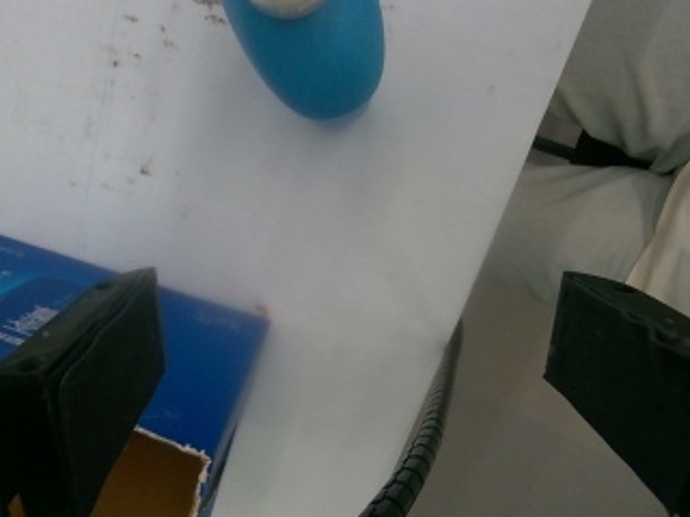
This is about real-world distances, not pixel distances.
straight-line distance point [177, 93] to point [255, 356] ... 19.1 cm
distant one of point [255, 356], point [574, 494] ... point [574, 494]
viewer distance to point [570, 70] ... 47.6 cm
point [277, 214] distance from lens ... 34.3 cm
lens-to-point [139, 190] distance ... 33.8 cm
